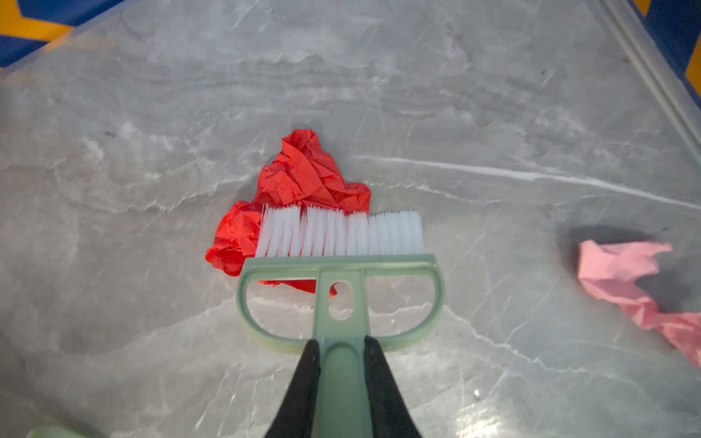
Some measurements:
As far as I can tell, pixel <271, 156> is 18.4 cm from the camera.
As for the matching green brush near <338, 265> and the red wad near <303, 177>, the farther away is the red wad.
The camera sees the pink wad near <625, 272> at a depth of 14.8 cm.
In this image, the depth of pixel <456, 422> is roughly 15.4 cm.
